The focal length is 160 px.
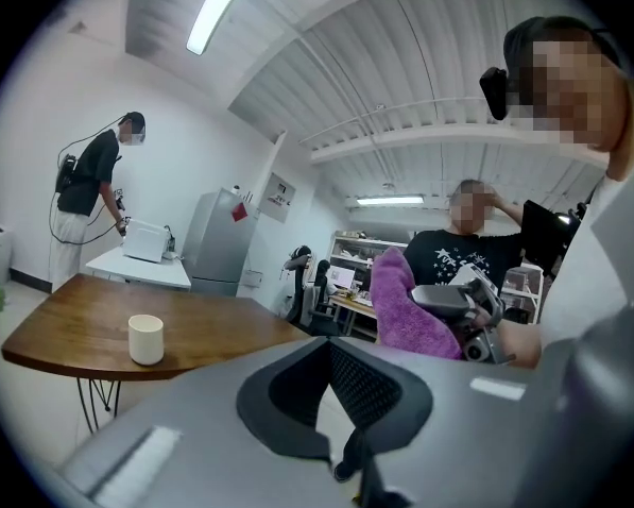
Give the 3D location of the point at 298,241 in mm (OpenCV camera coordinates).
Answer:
(-302, -205, 2655)

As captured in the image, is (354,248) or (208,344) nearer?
(208,344)

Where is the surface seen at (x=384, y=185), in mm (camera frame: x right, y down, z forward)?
(995, -1022, 2148)

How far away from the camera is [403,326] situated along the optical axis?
0.13 metres

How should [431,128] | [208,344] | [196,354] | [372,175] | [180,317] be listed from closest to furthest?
[196,354] → [208,344] → [180,317] → [431,128] → [372,175]

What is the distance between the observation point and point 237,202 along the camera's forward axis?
1434 millimetres

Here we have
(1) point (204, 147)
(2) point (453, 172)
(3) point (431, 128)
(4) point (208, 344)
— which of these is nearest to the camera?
(4) point (208, 344)

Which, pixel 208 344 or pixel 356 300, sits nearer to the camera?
pixel 208 344

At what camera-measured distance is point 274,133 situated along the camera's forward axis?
2.13 metres

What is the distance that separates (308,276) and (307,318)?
41.8 centimetres

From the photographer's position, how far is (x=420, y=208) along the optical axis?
119.72 inches

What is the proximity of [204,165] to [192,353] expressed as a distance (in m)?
2.04

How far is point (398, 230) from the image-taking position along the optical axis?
3446 millimetres

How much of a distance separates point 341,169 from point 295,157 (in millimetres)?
884

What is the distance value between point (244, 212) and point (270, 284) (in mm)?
1195

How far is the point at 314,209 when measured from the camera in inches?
116.48

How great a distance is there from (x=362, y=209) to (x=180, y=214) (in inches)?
141.84

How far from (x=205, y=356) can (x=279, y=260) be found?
208.3cm

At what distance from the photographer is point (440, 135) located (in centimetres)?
116.9

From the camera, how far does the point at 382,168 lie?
2319 mm

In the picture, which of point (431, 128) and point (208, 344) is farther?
point (431, 128)

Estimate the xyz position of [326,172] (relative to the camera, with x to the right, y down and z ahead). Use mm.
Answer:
(176, -1589, 2929)

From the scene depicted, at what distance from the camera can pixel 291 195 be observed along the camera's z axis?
7.743 ft
